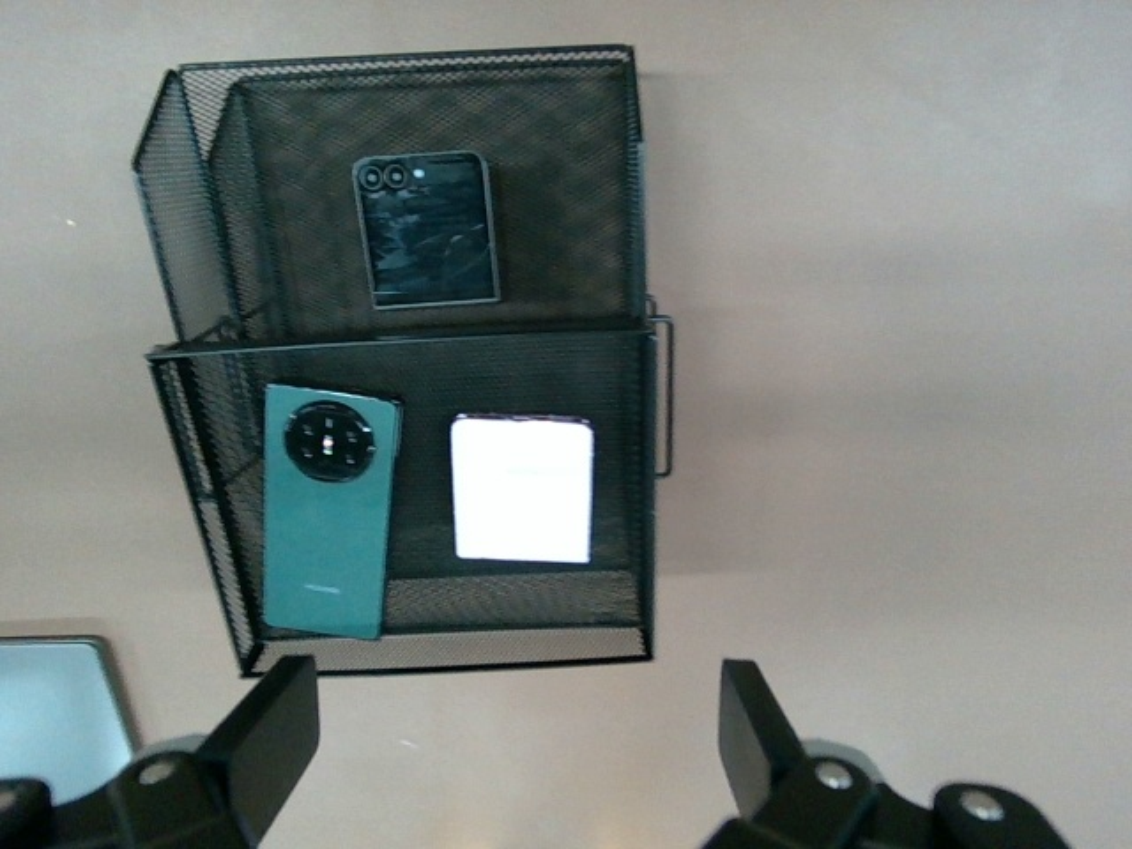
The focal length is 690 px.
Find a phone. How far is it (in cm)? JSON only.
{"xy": [331, 441], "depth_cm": 36.5}
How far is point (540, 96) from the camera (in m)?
0.427
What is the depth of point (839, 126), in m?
0.435
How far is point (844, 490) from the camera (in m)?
0.530
